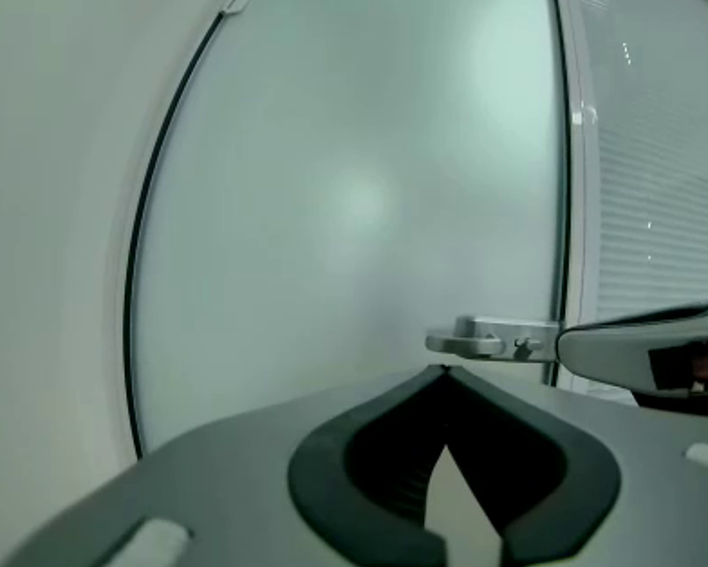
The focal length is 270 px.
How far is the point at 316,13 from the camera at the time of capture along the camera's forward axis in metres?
0.460

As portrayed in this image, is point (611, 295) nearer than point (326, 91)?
Yes

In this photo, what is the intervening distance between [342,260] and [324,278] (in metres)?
0.041

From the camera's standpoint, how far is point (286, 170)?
465 mm

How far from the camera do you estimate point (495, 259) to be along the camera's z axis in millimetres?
376

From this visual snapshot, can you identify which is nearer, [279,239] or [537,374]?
[537,374]

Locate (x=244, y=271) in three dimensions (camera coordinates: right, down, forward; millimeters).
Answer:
(-191, -18, 490)

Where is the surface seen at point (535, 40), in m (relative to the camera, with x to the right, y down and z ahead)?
(0.332, -0.496, 0.333)

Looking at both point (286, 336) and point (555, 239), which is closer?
point (555, 239)

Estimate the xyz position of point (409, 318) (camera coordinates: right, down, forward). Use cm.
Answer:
(8.2, 5.5, 41.5)

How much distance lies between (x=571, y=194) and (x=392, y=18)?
0.512 meters

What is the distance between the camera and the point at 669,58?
220mm

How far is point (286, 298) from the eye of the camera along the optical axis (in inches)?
18.48

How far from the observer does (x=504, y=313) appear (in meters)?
0.375

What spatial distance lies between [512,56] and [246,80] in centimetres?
55.0

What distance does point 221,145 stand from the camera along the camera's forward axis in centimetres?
50.5

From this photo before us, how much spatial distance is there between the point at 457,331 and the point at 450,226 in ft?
0.537

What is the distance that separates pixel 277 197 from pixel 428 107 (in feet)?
1.003

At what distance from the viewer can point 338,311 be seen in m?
0.445

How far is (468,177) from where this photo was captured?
15.09 inches

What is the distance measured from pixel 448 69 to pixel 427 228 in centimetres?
31.1
